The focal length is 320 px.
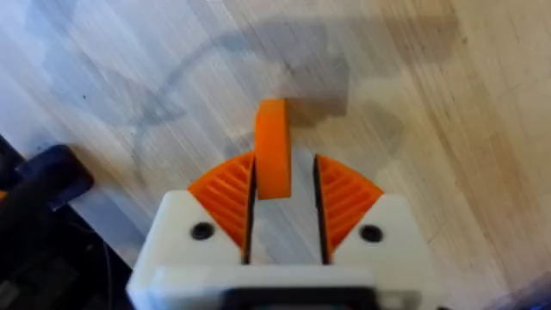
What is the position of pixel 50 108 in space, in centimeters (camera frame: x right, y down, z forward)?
(-18.7, -3.4, 25.6)

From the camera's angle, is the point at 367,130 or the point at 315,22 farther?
the point at 367,130

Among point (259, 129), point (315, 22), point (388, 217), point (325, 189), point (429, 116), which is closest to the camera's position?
point (388, 217)

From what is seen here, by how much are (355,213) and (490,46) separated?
0.570 feet

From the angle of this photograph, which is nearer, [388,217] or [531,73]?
[388,217]

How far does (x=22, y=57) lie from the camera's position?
0.792 feet

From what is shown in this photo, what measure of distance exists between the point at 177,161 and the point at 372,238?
0.186 metres

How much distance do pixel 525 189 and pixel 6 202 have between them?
39.8 cm

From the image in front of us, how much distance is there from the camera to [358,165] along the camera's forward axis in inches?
10.48

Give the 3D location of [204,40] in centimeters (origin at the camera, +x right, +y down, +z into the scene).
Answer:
(-5.5, -8.1, 23.3)

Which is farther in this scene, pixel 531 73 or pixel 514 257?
pixel 514 257

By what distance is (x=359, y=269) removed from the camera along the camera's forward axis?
0.110 m

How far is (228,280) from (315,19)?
187mm

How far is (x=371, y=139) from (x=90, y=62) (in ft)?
0.748

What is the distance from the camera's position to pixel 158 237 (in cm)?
13.7

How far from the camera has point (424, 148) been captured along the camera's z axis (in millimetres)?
259

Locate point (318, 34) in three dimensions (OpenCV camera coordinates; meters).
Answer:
(0.029, -0.085, 0.228)

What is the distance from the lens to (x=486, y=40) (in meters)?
0.226

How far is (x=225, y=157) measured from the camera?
0.267m

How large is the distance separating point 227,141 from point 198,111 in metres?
0.034

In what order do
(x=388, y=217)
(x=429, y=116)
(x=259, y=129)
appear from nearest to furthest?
(x=388, y=217) < (x=259, y=129) < (x=429, y=116)

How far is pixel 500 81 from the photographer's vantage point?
0.237 meters

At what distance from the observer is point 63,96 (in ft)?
0.827
